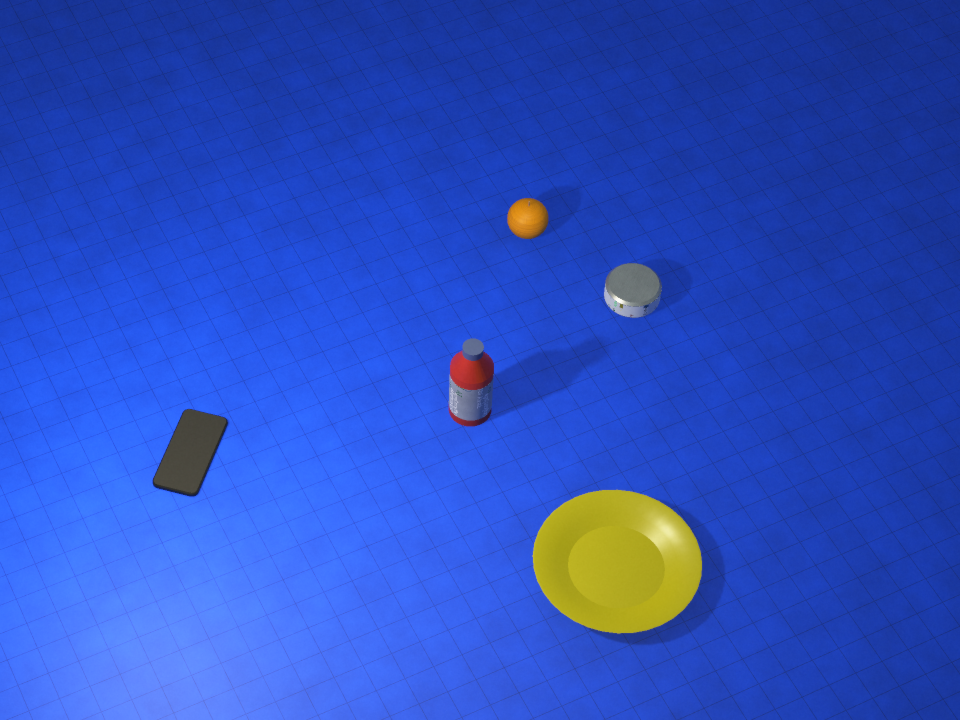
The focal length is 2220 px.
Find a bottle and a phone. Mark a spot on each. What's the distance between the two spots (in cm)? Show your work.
Bottle: pixel (471, 384), depth ≈ 313.3 cm
Phone: pixel (190, 452), depth ≈ 315.9 cm
Gap in the image plane ≈ 41.1 cm
Depth gap = 315.9 − 313.3 = 2.6 cm
Total distance = √(gap in the image plane² + depth gap²) = √(41.1² + 2.6²) = 41.2 cm
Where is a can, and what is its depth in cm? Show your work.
Position in the image: (632, 290)
Edges: (604, 290), (660, 290)
Size in pixels = 660 − 604 = 56 px
Real size ≈ 8.4 cm
Depth = focal length × real size ÷ size in pixels = 2220 × 8.4 ÷ 56 = 333.0 cm
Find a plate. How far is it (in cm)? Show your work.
Position in the image: (617, 561)
Edges: (533, 561), (701, 561)
Size in pixels = 701 − 533 = 168 px
Real size ≈ 23.2 cm
Depth = focal length × real size ÷ size in pixels = 2220 × 23.2 ÷ 168 = 306.6 cm
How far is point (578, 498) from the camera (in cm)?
311.7
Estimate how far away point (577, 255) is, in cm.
341.8
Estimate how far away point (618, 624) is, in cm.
300.0
